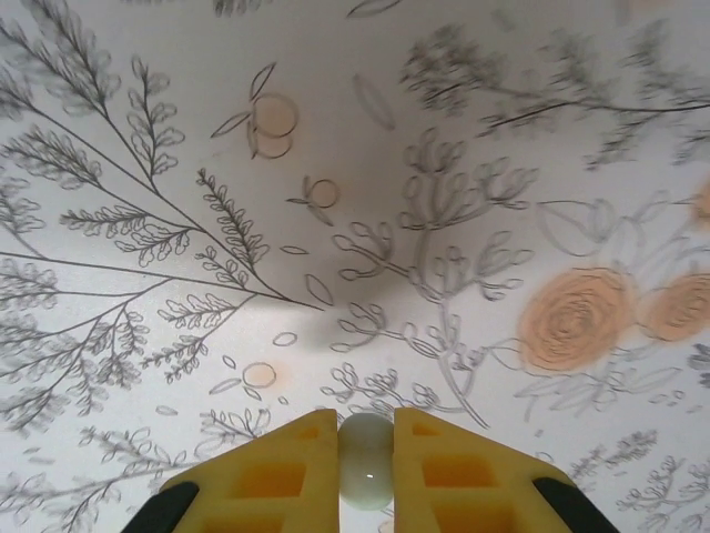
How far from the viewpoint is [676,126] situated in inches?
4.38

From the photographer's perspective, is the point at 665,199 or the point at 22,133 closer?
the point at 22,133

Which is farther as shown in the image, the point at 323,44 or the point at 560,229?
the point at 560,229

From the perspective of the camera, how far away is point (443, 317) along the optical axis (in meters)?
0.124

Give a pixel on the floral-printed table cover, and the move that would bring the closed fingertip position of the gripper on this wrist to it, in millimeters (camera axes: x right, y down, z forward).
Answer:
(466, 167), offset (25, -60, 12)

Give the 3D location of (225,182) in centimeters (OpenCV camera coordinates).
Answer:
(-3.0, -1.9, 9.6)

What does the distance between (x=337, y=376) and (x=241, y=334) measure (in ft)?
0.102

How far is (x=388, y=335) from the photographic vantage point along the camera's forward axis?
0.123 m

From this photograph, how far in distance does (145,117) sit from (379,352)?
0.083 metres

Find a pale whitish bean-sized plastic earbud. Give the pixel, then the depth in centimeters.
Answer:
(366, 469), 8.4 centimeters

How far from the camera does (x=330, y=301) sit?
115 mm

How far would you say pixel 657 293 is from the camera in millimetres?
136

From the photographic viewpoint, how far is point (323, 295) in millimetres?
114

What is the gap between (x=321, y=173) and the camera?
0.100m

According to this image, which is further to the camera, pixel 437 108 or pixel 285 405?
pixel 285 405

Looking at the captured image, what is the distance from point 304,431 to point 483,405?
0.082m

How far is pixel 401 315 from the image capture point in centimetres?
12.1

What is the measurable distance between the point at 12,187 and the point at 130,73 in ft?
0.114

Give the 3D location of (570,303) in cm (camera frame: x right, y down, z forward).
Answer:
(6.5, 1.1, 13.1)
